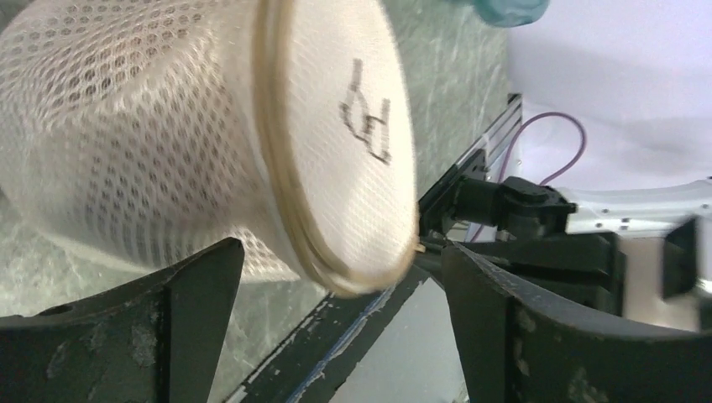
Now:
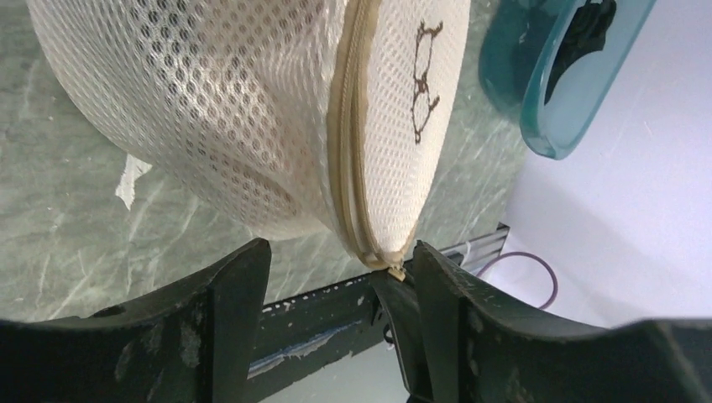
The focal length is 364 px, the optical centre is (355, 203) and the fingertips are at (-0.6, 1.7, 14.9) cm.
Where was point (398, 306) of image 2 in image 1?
[432, 268]
